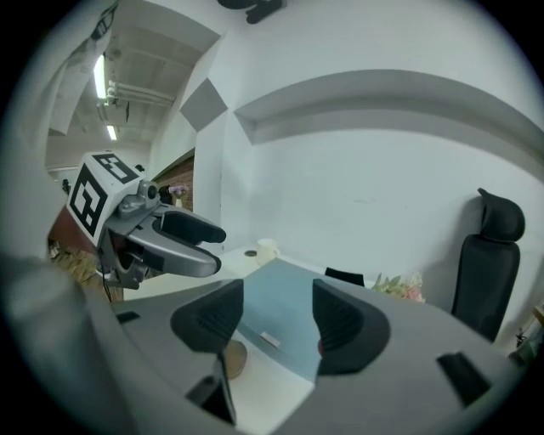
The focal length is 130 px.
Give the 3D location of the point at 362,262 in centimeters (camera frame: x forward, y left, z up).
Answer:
(45.6, -35.8, -19.1)

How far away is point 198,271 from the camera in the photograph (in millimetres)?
104

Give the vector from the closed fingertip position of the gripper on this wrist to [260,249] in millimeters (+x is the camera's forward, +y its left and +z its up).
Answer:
(389, 54, -79)

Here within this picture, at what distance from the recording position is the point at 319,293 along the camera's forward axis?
3.26 inches

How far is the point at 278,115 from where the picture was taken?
1.971ft

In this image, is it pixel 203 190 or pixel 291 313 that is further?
pixel 203 190

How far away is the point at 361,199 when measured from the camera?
17.69 inches

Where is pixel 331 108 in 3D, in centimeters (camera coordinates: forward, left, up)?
(45.2, -24.8, 48.7)

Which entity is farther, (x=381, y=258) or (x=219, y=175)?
(x=219, y=175)

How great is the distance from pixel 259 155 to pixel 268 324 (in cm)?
75.3

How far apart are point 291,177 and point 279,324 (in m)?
0.57

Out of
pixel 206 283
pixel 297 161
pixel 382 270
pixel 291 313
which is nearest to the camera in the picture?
pixel 291 313

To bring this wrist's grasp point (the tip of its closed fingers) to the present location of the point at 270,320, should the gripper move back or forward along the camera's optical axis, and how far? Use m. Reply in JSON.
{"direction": "forward", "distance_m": 0.097}

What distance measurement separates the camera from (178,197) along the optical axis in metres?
1.13

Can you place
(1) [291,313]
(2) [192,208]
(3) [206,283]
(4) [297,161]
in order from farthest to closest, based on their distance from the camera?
1. (2) [192,208]
2. (4) [297,161]
3. (3) [206,283]
4. (1) [291,313]

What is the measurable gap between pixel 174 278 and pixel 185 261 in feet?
1.33

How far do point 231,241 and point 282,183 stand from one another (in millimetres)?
428

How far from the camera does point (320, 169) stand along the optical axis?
528 mm

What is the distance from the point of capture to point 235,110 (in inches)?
21.72

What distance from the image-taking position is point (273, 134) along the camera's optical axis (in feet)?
2.08

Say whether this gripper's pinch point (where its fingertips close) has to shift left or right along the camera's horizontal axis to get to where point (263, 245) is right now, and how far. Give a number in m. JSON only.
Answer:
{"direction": "left", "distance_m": 0.040}

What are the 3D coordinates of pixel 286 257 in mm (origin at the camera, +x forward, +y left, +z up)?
(622, -55, -210)

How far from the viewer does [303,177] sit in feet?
1.88

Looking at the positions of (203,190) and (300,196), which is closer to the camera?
(300,196)

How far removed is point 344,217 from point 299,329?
0.44m

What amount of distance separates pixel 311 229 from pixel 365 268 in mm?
290

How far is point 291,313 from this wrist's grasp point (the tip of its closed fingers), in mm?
188
